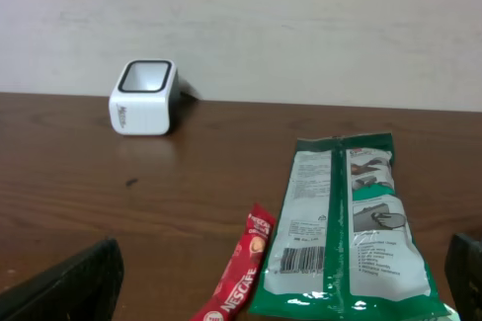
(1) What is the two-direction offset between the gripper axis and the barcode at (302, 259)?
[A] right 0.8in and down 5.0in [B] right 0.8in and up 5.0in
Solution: A
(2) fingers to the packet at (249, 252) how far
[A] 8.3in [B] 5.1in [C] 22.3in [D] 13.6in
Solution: A
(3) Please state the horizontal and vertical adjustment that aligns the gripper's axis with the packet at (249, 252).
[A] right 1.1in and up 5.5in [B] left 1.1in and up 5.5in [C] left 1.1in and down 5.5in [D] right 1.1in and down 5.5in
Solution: C
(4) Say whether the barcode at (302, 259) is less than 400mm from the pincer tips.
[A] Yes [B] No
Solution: A
